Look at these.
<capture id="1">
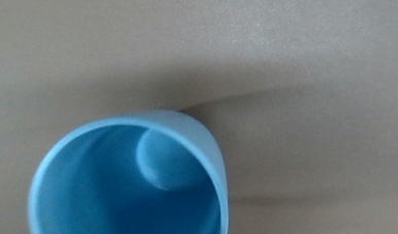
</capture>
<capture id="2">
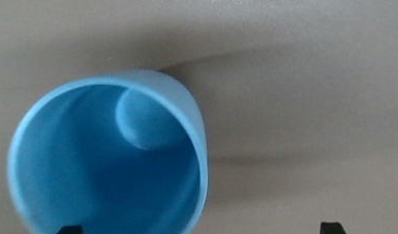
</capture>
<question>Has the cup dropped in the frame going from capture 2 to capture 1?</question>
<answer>yes</answer>
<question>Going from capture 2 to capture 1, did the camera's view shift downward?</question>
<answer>no</answer>
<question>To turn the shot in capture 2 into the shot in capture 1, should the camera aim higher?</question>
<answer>yes</answer>
